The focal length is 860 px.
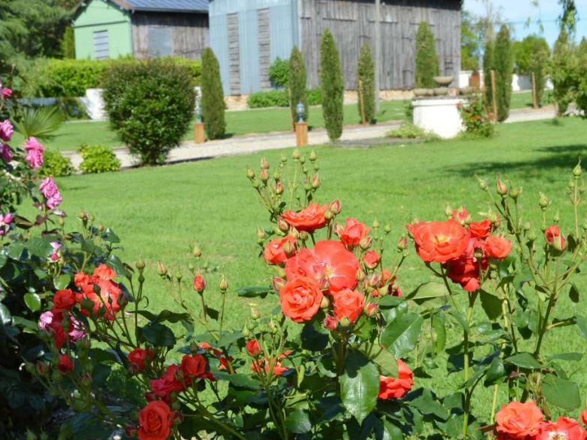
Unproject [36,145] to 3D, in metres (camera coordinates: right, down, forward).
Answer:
(-1.08, -0.31, 3.64)

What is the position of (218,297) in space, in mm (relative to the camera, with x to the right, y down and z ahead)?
(-484, 507, 5580)

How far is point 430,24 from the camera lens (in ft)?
132

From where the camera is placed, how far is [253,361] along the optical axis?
1727 mm

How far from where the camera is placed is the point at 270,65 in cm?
3680

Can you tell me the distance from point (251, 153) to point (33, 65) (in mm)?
13250

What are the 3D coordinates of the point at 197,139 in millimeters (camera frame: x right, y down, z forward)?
(-2486, -2105, 22383)

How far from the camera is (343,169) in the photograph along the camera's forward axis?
13621 mm

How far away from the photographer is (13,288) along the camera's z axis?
117 inches

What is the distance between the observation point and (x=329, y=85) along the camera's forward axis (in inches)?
786

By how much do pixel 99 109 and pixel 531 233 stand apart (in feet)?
113

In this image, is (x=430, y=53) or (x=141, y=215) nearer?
(x=141, y=215)

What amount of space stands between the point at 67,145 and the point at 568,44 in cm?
1364

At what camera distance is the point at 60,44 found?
159ft

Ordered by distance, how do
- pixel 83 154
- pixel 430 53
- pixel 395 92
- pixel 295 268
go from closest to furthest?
1. pixel 295 268
2. pixel 83 154
3. pixel 430 53
4. pixel 395 92

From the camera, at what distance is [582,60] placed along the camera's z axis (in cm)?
1472

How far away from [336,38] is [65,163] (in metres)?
23.5

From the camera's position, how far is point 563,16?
36.3 feet

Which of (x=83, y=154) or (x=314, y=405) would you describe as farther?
(x=83, y=154)

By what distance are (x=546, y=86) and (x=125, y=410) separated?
4229cm

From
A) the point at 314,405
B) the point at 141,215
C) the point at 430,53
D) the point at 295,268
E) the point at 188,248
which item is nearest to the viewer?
the point at 295,268

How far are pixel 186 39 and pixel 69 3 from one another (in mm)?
22943

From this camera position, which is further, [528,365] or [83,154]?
[83,154]
